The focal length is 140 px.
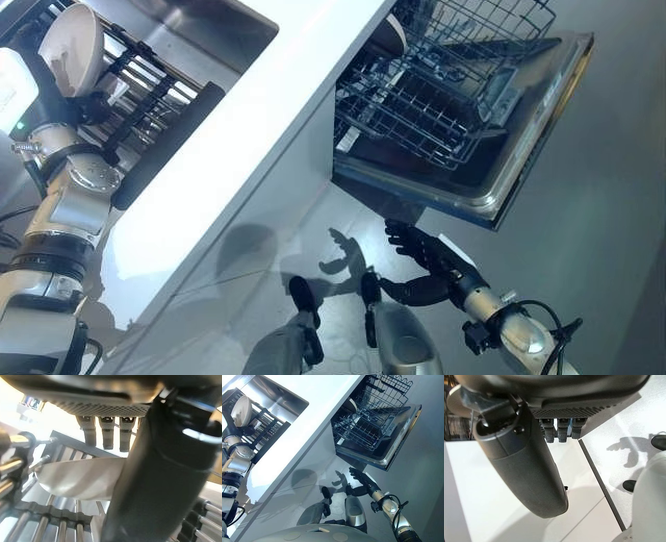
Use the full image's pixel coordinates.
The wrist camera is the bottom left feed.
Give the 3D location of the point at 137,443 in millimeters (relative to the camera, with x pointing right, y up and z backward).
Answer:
(12, 7, -61)

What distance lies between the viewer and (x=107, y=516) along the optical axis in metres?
0.078

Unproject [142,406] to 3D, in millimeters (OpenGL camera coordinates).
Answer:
(16, 26, -68)

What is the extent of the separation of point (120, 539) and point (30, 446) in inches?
3.47

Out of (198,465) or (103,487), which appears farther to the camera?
(103,487)

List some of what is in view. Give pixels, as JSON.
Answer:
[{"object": "plate", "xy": [75, 481]}]

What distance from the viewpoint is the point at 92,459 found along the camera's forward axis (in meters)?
0.102

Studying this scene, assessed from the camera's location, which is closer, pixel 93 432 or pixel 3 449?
pixel 3 449

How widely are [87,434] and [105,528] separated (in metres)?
0.085

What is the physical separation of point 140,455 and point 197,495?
0.102 ft

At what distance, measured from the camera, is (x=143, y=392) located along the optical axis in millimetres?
54

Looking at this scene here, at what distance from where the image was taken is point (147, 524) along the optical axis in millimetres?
64

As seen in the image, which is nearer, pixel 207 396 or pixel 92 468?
pixel 207 396

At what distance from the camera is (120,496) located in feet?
0.220

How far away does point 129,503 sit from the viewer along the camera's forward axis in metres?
0.064

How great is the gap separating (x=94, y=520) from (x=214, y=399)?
105 mm

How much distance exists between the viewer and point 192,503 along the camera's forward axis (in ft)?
0.197

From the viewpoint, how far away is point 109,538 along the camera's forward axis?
0.075 m
